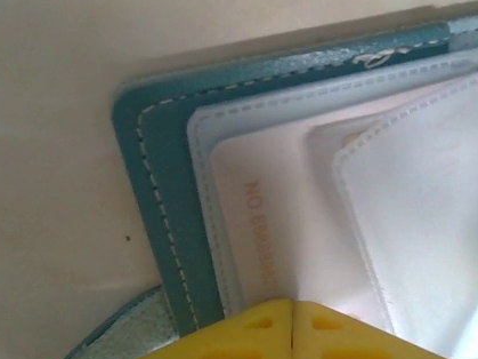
Q: lateral offset of the pale credit card at (262, 213) from the end effector's fingertips. (Unit: cm) Probably 0.5 cm to the left.
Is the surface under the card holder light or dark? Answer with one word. Light
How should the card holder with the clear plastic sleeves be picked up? Grip it gently by its stitched edge so the sleeves don't bend and the cards don't slide out.
What vertical correction in the tool frame aligns the tool tip with the pale credit card at (262, 213)? (Unit: cm) Nudge it 2.8 cm up.
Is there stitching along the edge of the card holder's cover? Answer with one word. Yes
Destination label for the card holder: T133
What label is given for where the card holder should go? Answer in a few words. T133
